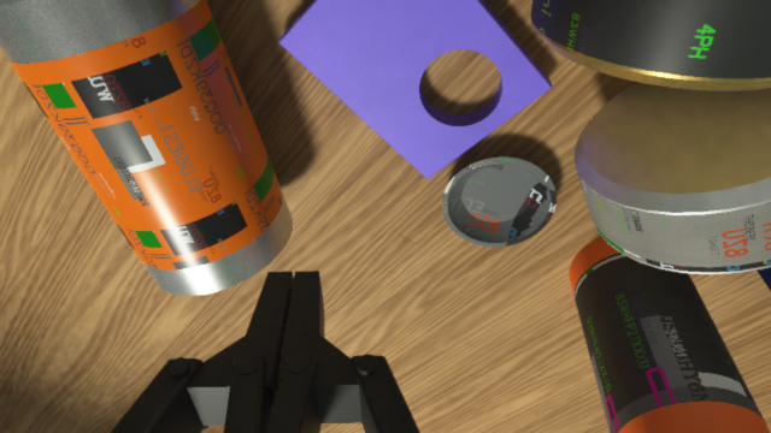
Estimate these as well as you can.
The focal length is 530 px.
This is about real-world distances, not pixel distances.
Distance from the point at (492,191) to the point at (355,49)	0.094 metres
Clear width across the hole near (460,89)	0.033 metres
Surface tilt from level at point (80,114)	5 degrees
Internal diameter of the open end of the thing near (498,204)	0.047 metres
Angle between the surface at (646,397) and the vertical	0 degrees
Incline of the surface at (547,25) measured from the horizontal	72 degrees
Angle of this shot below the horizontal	51 degrees
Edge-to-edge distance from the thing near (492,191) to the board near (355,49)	0.006 metres
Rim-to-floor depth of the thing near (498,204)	0.008 metres
